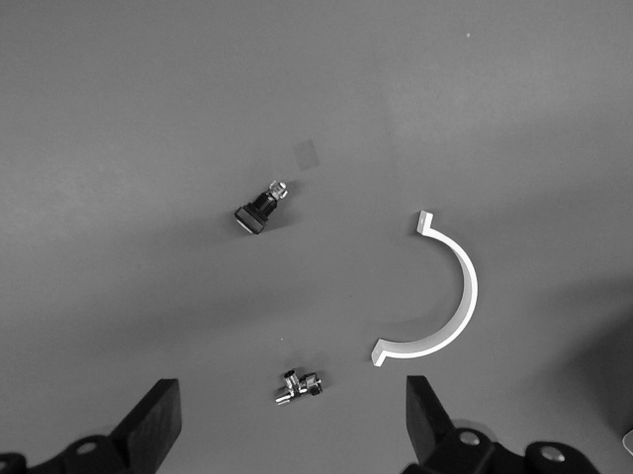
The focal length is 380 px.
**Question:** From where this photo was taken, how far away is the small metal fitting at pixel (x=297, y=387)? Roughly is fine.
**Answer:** 47 centimetres

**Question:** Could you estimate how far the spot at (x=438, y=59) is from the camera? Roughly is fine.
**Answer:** 41 centimetres

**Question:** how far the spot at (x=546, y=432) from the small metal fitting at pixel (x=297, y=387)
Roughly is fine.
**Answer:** 34 centimetres

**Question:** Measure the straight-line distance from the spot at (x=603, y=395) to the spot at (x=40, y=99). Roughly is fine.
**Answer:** 77 centimetres

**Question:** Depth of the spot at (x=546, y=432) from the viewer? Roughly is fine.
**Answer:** 51 centimetres

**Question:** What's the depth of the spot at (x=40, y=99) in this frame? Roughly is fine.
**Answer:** 41 centimetres

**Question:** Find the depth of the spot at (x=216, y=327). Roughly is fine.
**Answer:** 47 centimetres

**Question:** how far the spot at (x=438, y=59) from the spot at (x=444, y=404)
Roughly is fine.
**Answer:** 42 centimetres

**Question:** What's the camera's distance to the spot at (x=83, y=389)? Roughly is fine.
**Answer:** 48 centimetres

